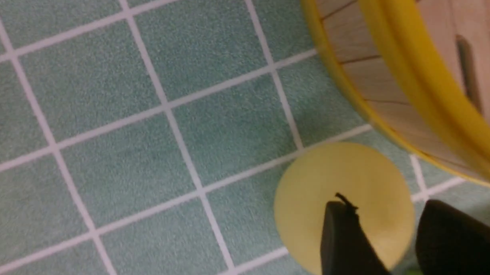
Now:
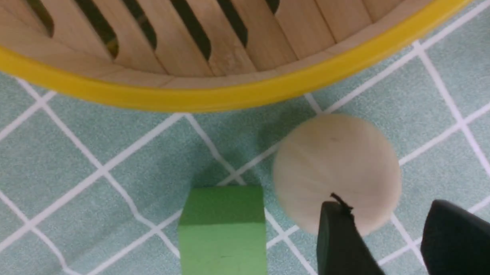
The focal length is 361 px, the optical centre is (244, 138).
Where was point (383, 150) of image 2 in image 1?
out of view
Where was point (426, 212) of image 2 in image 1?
on the gripper
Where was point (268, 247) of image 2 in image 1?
out of view
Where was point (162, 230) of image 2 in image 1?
out of view
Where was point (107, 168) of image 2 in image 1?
hidden
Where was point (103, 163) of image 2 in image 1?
hidden
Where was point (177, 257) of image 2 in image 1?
out of view
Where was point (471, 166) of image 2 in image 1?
out of view
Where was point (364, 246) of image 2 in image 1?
on the gripper
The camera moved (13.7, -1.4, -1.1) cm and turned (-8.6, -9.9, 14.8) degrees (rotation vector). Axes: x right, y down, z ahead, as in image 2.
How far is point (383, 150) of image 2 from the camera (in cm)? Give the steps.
Match in image 1: out of view, so can't triangulate
Depth by eye ≈ 13.7 cm
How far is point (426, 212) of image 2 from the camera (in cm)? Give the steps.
Match in image 1: it moves with the camera, so can't triangulate
Depth by eye ≈ 10.9 cm
